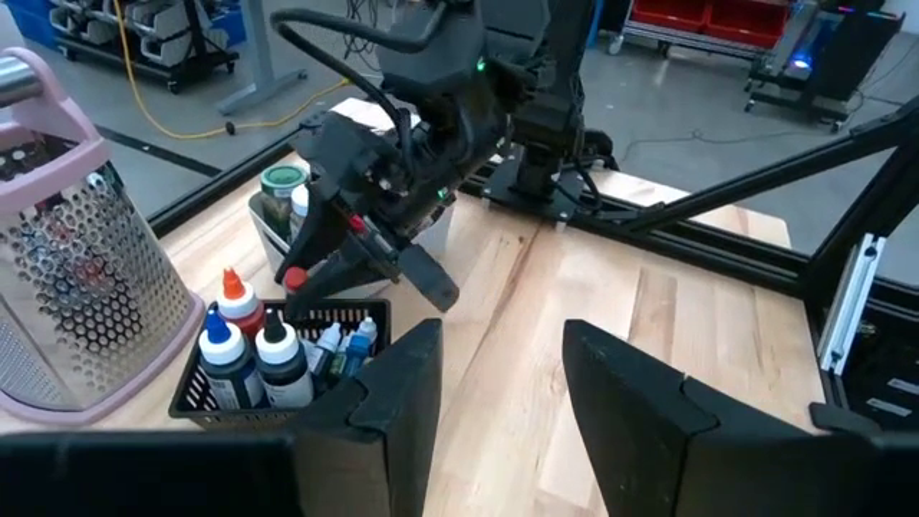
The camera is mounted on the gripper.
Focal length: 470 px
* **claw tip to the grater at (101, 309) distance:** 38.3 cm
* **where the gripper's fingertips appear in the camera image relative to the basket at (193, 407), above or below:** Above
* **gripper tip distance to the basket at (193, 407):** 32.9 cm
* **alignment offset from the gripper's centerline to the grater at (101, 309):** 29.2 cm left, 10.1 cm down
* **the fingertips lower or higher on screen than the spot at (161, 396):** Higher
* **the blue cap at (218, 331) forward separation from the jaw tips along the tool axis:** 18.5 cm
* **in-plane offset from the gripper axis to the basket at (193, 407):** 21.3 cm left, 16.4 cm down
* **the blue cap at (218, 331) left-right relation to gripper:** Left
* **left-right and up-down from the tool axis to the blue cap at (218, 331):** 17.8 cm left, 9.7 cm down
